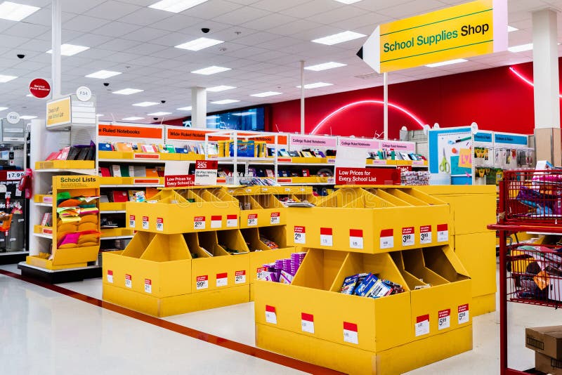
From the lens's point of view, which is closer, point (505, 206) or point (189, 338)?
point (505, 206)

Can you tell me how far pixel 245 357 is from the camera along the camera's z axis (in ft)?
12.0

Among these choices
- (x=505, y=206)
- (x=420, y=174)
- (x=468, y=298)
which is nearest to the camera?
(x=505, y=206)

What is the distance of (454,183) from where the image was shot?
26.8 feet

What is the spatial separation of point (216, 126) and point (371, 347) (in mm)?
18327

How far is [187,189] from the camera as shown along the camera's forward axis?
561 cm

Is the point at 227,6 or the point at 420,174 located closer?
the point at 420,174

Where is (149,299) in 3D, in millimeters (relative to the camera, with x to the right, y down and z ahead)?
(-1189, 1011, 4910)

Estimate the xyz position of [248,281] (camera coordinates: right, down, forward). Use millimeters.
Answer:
(-324, 931, 5402)

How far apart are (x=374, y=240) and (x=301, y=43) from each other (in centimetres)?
842

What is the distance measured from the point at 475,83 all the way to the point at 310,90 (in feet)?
16.0

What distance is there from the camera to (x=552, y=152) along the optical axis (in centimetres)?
932

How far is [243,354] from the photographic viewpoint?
371 cm

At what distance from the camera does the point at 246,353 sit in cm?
374

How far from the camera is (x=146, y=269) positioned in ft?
16.1

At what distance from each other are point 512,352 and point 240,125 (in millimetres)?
16850

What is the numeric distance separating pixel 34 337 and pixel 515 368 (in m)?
3.46

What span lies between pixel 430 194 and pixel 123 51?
355 inches

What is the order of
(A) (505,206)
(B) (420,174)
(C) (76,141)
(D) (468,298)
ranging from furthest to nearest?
(C) (76,141) > (B) (420,174) > (D) (468,298) > (A) (505,206)

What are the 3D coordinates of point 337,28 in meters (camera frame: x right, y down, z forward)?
(1.05, -2.96, 10.11)

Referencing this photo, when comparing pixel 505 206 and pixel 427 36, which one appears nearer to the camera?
pixel 505 206

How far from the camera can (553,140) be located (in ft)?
30.0

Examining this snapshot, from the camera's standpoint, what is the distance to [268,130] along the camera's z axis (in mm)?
18953
